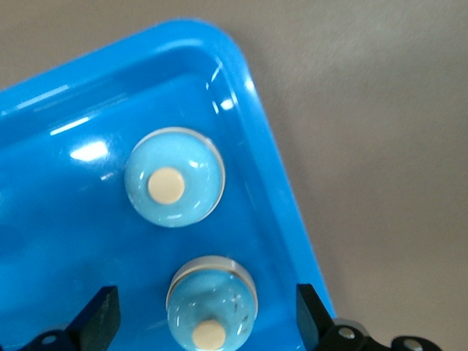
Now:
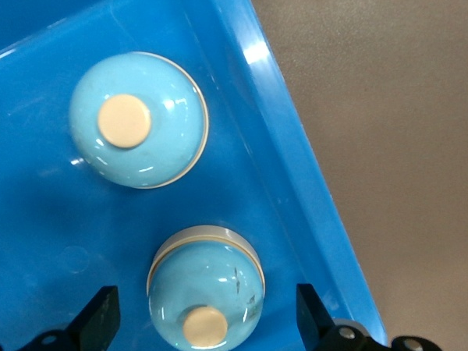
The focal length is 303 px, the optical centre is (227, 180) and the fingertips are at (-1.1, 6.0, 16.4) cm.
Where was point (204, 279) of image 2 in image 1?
[210, 299]
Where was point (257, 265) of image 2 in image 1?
[252, 290]
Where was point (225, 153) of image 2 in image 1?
[235, 202]
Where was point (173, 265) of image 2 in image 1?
[189, 285]
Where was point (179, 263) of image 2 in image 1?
[194, 284]
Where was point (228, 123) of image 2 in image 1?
[240, 180]
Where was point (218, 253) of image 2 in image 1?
[222, 279]
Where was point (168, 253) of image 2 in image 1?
[186, 276]
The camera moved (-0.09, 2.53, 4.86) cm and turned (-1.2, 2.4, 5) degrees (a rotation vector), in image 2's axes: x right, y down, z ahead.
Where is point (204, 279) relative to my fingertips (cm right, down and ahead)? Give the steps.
In image 1: (210, 299)
Lens distortion: small, but there's too little parallax to triangulate reliably
Depth by eye ≈ 13.9 cm
Right of the camera = (x - centre x) × depth / focal length = (204 - 227) × 13.9 / 303 = -1.1 cm
Down from the camera = (y - centre y) × depth / focal length = (279 - 180) × 13.9 / 303 = 4.5 cm
Offset = (right, down, depth) - fingertips = (-1.1, 4.5, 13.9) - (-1.1, 6.0, 16.4) = (0.0, -1.5, -2.5) cm
Between the fingers? maybe
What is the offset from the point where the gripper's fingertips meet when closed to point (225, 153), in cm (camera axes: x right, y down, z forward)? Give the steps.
In image 1: (235, 202)
Lens distortion: small
With the camera's turn undone = (235, 202) rotated by (1.2, -2.4, -5) degrees = (224, 195)
Disparity in y = 195 - 153 = 42 px
Pixels from centre = 195 - 180 = 15 px
Depth = (focal length × move down - pixels from centre × move ahead) / disparity = (303 × 2.53 - 15 × 4.86) / 42 = (766.59 - 72.9) / 42 = 693.69 / 42 = 16.5 cm
Right of the camera = (x - centre x) × depth / focal length = (225 - 227) × 16.5 / 303 = -0.1 cm
Down from the camera = (y - centre y) × depth / focal length = (153 - 180) × 16.5 / 303 = -1.5 cm
Offset = (right, down, depth) - fingertips = (-0.1, -1.5, 16.5) - (-1.1, 6.0, 16.4) = (1.0, -7.5, 0.1) cm
Between the fingers? no
